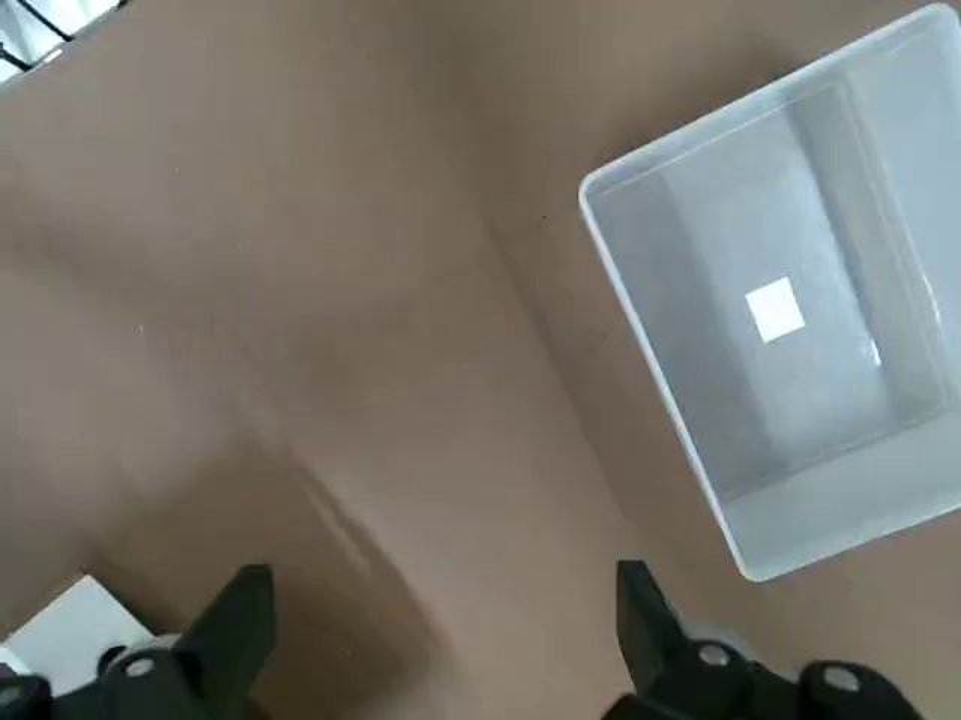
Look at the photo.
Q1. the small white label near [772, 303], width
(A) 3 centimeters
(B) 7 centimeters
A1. (A)

